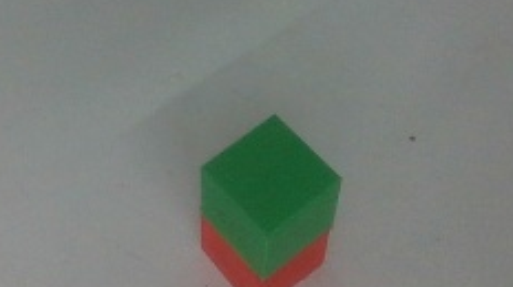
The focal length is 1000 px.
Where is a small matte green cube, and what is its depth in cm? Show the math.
Pixel: (273, 186)
Edge pixels: (229, 149), (312, 241)
Apparent size = sqrt((312 - 229)^2 + (241 - 149)^2) = 124 px
Real size ≈ 6.6 cm
Distance from the camera = focal length * real size / apparent size = 1000 * 6.6 / 124 = 53.2 cm
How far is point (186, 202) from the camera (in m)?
0.596
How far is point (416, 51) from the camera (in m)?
0.654
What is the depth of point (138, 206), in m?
0.597
